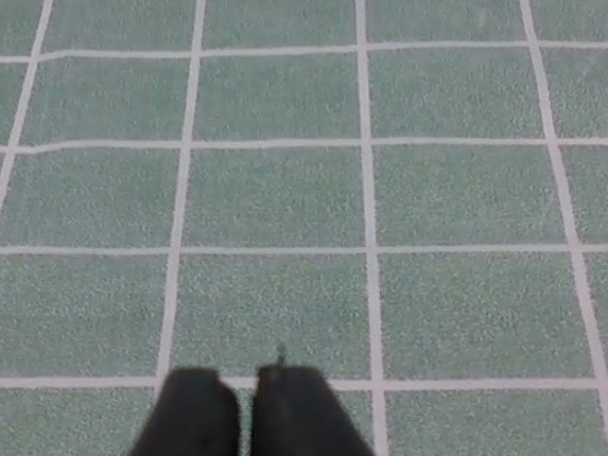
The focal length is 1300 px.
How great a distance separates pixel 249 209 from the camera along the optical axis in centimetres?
36.4

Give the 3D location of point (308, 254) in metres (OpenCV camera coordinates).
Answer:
(0.001, 0.007, 0.351)

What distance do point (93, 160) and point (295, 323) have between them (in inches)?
3.43

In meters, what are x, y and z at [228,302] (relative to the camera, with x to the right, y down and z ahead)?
(-0.020, 0.019, 0.341)

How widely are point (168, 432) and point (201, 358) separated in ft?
0.749

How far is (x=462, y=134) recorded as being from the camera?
0.380 m

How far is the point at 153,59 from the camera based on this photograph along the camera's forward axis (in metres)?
0.410

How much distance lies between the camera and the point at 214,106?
0.394 meters

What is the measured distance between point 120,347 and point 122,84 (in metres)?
0.104

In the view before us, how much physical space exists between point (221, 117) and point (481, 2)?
9.6cm

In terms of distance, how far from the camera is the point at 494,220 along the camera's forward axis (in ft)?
1.171

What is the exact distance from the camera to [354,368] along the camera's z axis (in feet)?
1.065

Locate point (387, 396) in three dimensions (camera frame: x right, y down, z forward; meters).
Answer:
(0.020, 0.040, 0.319)

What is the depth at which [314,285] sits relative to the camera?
34.4 centimetres

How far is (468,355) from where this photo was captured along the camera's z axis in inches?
12.84

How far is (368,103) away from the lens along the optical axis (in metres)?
0.391

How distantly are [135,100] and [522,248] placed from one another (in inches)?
5.02
